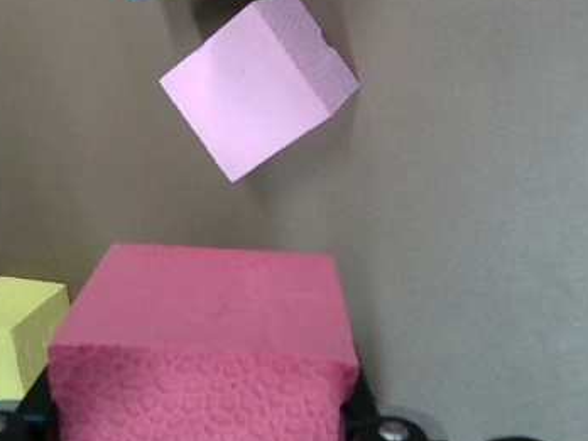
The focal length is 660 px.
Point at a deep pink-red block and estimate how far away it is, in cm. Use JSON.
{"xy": [205, 364], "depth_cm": 12.5}
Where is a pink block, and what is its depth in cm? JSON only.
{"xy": [266, 78], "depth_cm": 28.7}
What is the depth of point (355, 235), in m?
0.362
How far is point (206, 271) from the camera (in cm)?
16.3
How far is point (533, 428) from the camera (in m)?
0.358
